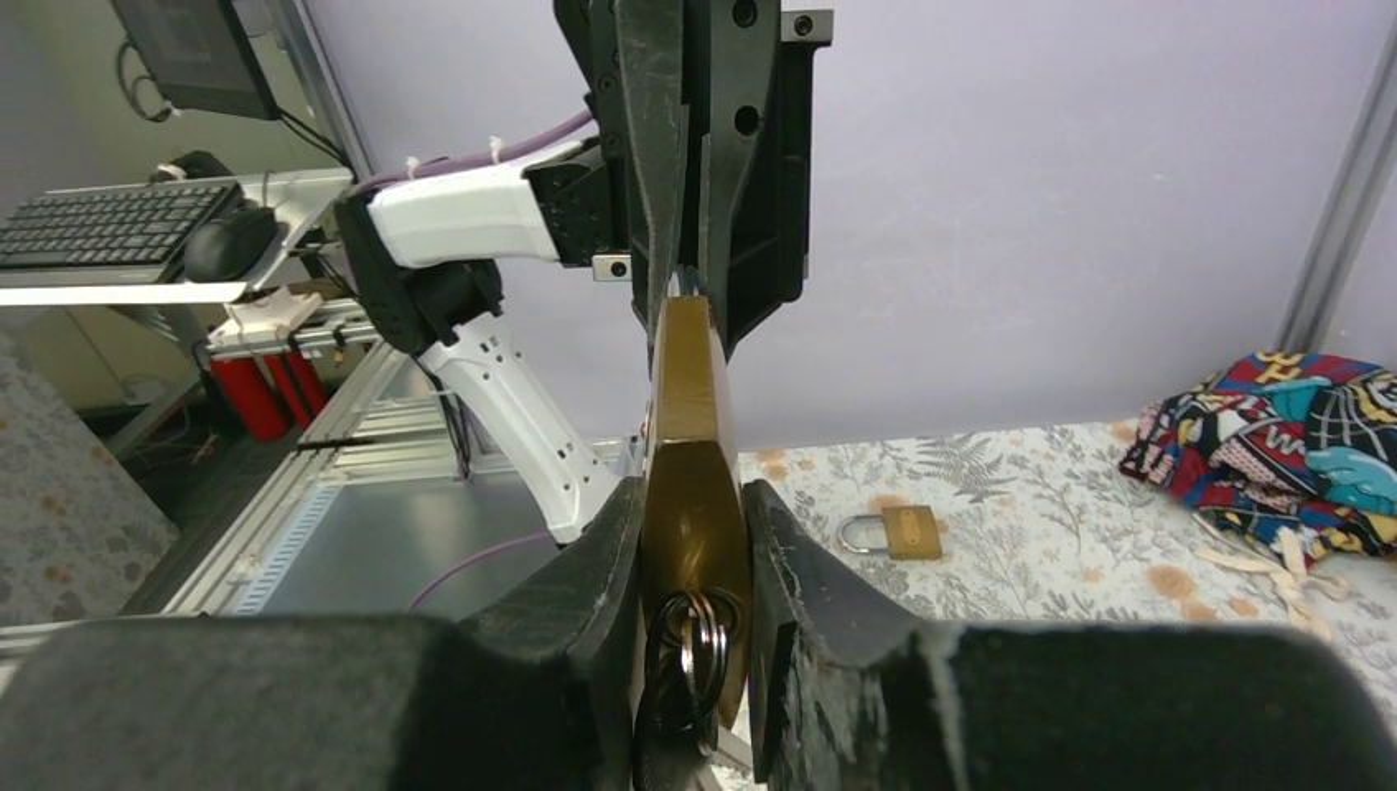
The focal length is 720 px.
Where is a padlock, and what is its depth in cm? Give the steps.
Position in the image: (910, 519)
Endpoints: (837, 533), (938, 533)
Size in pixels = 938 - 837 = 101 px
True size ≈ 10.2 cm
Distance from the camera = focal length × true size / size in pixels = 720 × 10.2 / 101 = 72.7 cm
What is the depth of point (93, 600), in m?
1.962
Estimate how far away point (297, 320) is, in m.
1.327
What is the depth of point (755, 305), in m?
0.243
